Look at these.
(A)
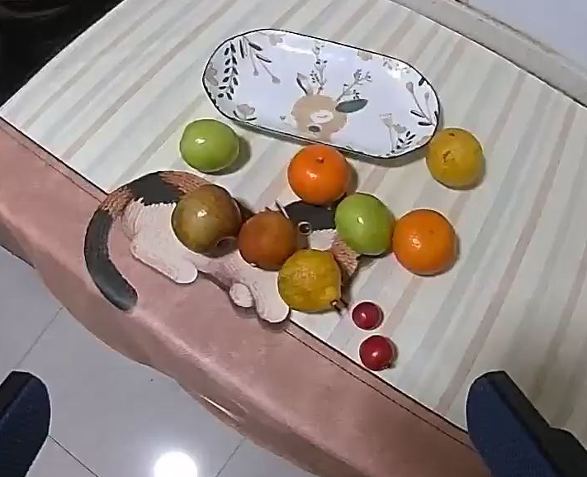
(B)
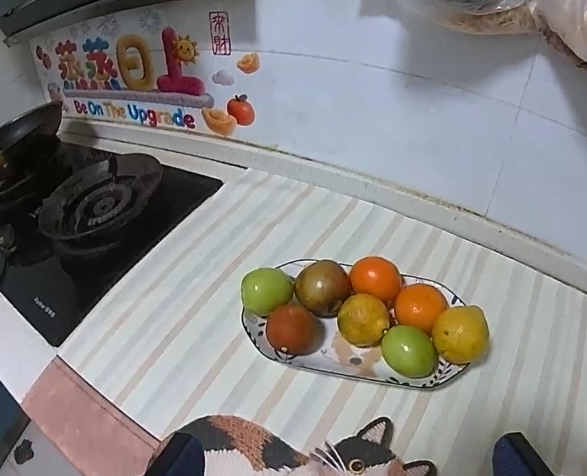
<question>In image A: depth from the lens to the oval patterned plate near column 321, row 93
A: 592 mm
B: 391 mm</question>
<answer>A</answer>
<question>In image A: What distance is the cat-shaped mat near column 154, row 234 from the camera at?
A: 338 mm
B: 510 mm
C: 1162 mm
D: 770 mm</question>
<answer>B</answer>
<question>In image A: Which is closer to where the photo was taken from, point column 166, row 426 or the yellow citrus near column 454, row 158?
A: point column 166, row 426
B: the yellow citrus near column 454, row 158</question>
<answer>B</answer>
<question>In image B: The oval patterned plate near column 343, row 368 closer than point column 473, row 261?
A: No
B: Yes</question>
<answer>B</answer>
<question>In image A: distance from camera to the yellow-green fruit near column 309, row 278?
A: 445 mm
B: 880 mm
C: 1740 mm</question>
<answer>A</answer>
